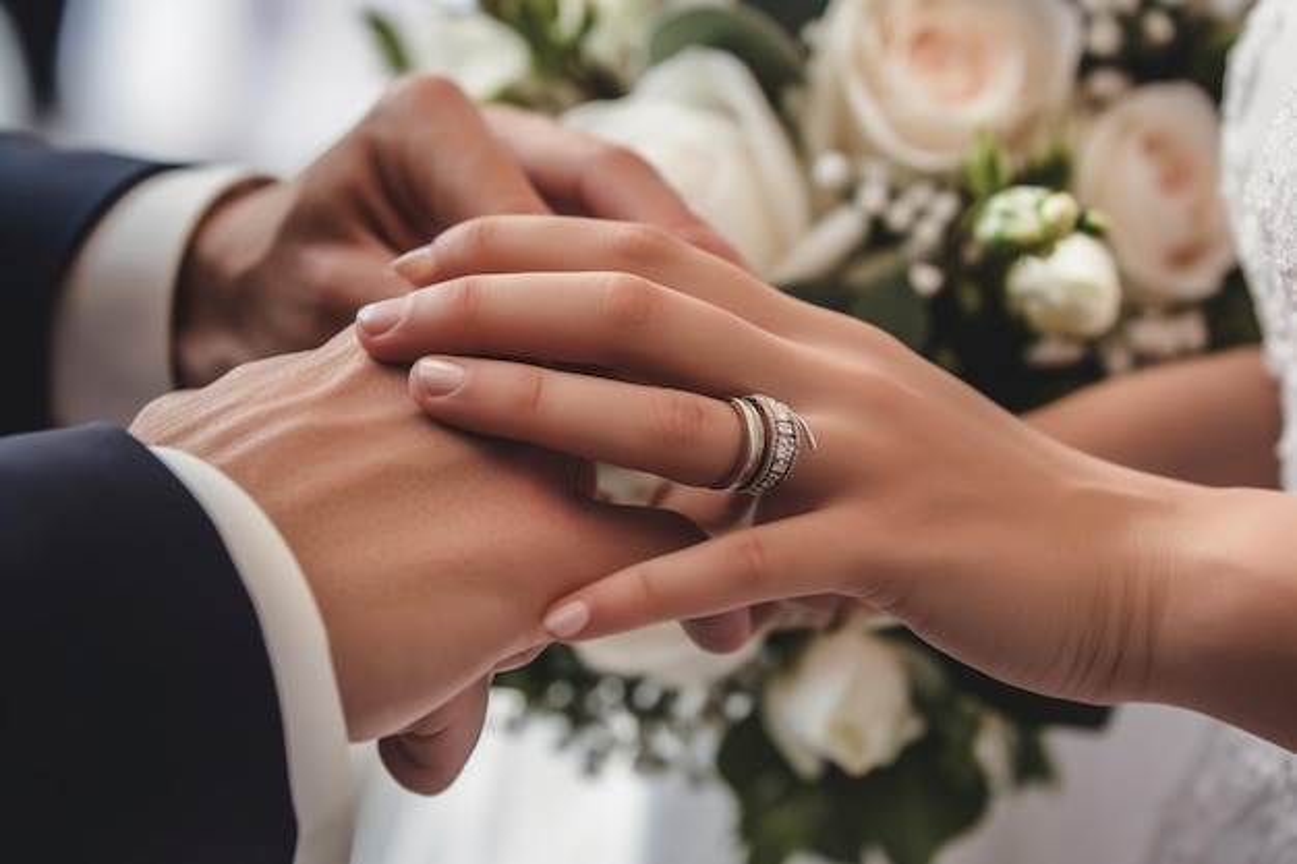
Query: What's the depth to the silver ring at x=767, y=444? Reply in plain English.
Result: It's roughly 0.461 m from the lens.
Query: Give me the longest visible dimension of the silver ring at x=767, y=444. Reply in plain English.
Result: Somewhere around 0.020 m.
